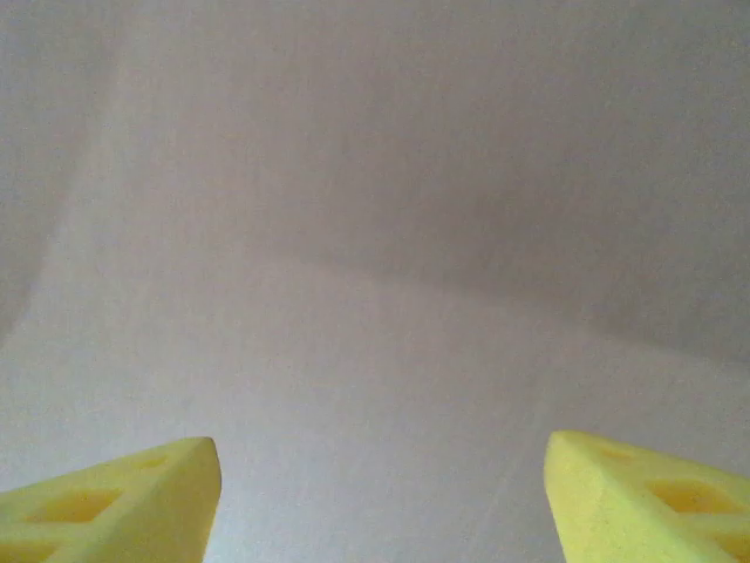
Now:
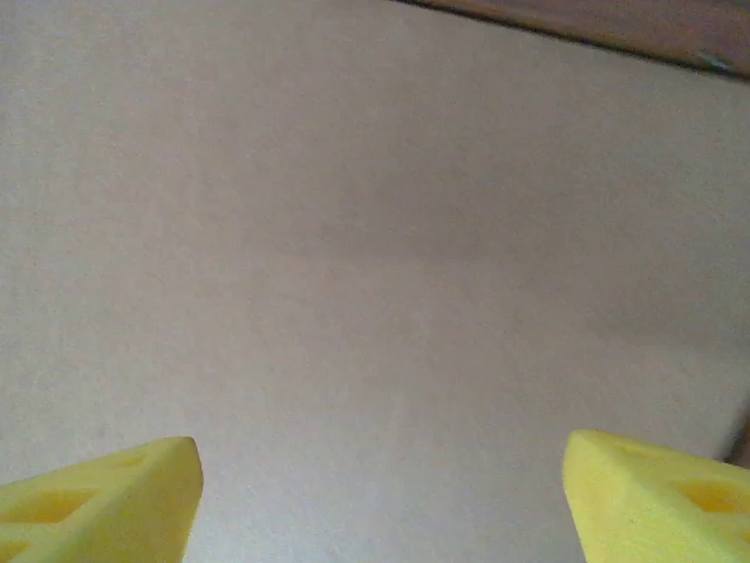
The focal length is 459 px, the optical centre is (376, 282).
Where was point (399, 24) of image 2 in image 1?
[706, 66]
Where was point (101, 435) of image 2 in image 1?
[230, 422]
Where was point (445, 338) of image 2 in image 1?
[667, 397]
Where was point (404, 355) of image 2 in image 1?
[615, 406]
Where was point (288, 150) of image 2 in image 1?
[539, 172]
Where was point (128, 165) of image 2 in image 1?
[337, 148]
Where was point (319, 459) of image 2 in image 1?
[487, 491]
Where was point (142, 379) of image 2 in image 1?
[296, 374]
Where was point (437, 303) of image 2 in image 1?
[668, 360]
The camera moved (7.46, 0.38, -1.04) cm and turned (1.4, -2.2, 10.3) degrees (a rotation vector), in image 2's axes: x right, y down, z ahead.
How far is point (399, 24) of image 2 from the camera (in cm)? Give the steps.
In image 1: (706, 66)
Lens distortion: small
With the camera's turn undone = (706, 66) rotated by (-1.4, 2.2, -10.3) degrees = (685, 16)
Shift in x = 685 − 399 = 286 px
Pixels from centre = 685 − 376 = 309 px
Depth = (focal length × move right − pixels from centre × move ahead) / shift = (459 × 7.46 − 309 × (-1.04)) / 286 = (3424.14 − (-321.36)) / 286 = 3745.5 / 286 = 13.1 cm
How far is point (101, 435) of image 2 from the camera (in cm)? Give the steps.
In image 1: (230, 422)
Lens distortion: small
With the camera's turn undone = (230, 422) rotated by (-1.4, 2.2, -10.3) degrees = (276, 455)
Shift in x = 276 − 101 = 175 px
Pixels from centre = 276 − 376 = -100 px
Depth = (focal length × move right − pixels from centre × move ahead) / shift = (459 × 7.46 − (-100) × (-1.04)) / 175 = (3424.14 − 104) / 175 = 3320.14 / 175 = 19.0 cm
